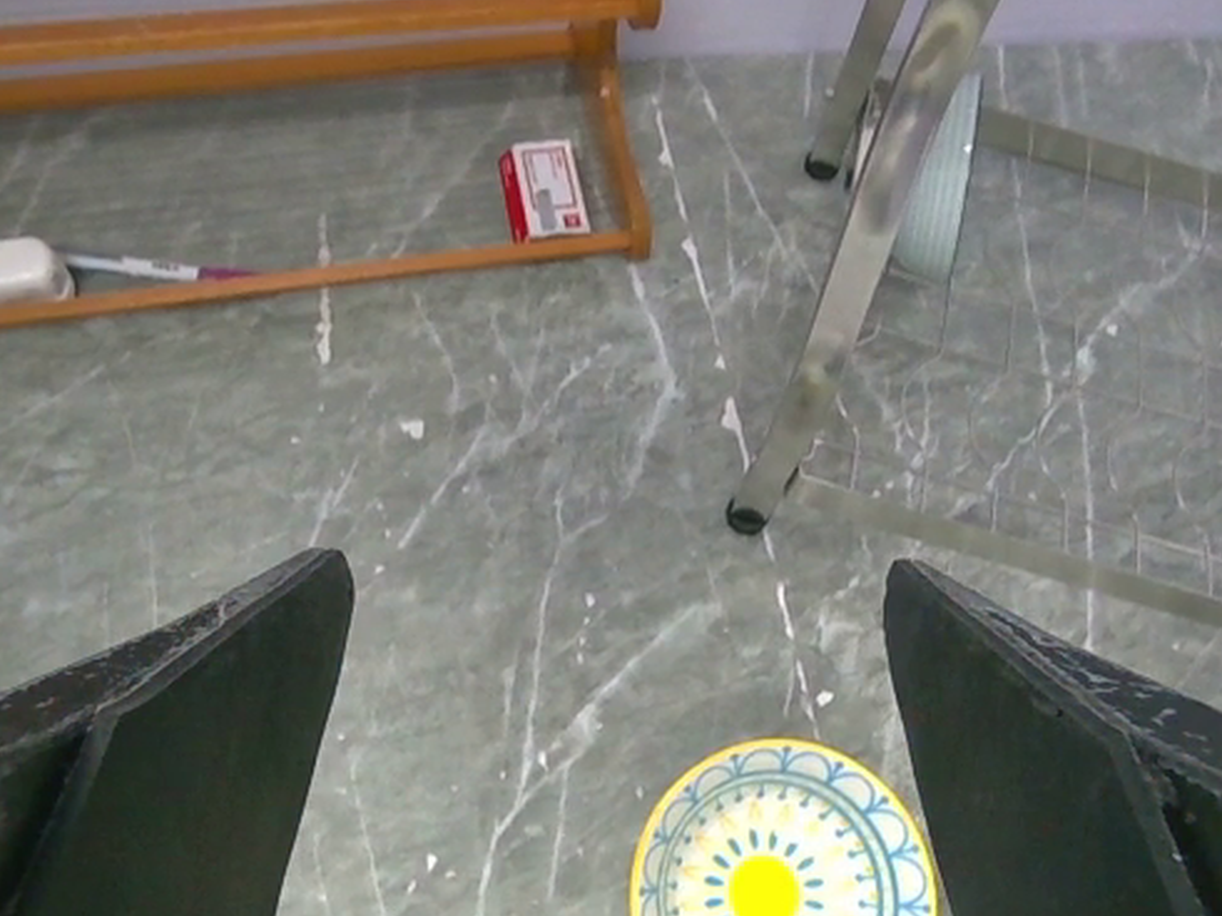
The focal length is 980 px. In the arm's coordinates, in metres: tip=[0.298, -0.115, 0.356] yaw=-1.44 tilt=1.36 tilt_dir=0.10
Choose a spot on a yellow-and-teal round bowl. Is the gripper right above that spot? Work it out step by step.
Yellow-and-teal round bowl: pixel (782, 892)
Going straight down, the gripper lands at: (535, 840)
Error right in the image: about 0.109 m
Error up in the image: about -0.022 m
Image right, in the arm's axes = (cos(yaw), sin(yaw)) = (cos(-1.44), sin(-1.44)) = (0.130, -0.991)
Image up, in the arm's axes = (-sin(yaw), cos(yaw)) = (0.991, 0.130)
Move = error right * image right + error up * image up = 0.109 * (0.130, -0.991) + (-0.022) * (0.991, 0.130) = (-0.008, -0.111) m
Goal = tip + move = (0.298, -0.115) + (-0.008, -0.111) = (0.290, -0.226) m
Length of the move = sqrt((-0.008)^2 + (-0.111)^2) = 0.111 m
Lined up (within 0.02 m)? 0.111 >= 0.02, so no
